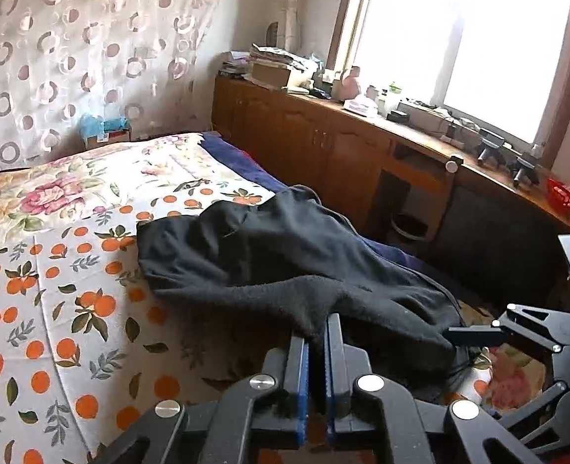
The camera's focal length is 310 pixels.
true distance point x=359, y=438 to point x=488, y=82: 1.706 m
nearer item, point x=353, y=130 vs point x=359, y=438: point x=359, y=438
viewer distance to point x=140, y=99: 1.674 m
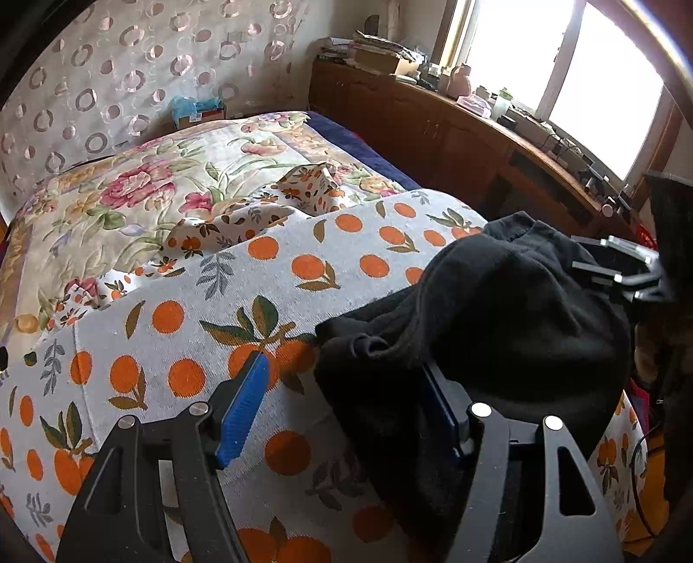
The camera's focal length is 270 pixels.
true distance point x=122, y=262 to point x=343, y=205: 0.492 m
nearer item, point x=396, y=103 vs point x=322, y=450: point x=322, y=450
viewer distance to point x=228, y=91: 1.183 m
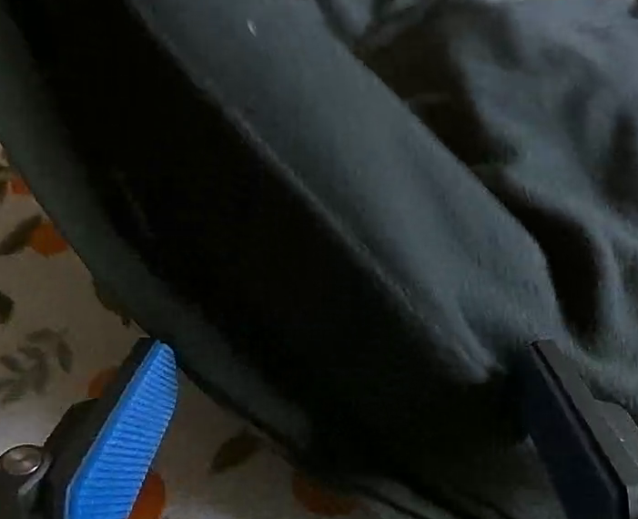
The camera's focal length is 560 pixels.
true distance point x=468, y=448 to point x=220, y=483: 0.116 m
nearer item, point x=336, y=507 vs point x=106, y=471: point x=106, y=471
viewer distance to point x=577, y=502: 0.080 m
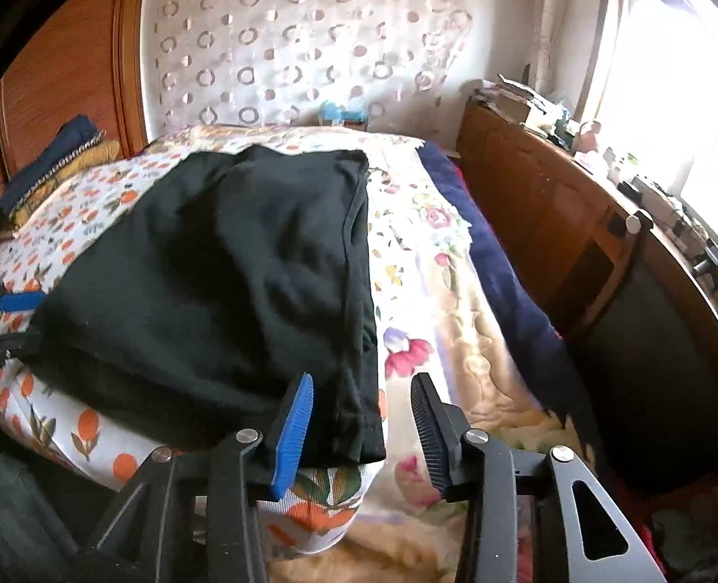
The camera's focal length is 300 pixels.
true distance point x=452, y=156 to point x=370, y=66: 0.831 m
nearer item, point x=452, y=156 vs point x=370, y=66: point x=370, y=66
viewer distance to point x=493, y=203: 1.495 m
